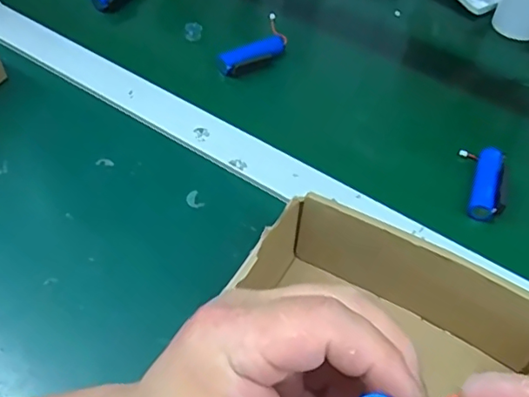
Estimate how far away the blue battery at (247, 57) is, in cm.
52.7
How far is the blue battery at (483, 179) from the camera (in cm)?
44.0
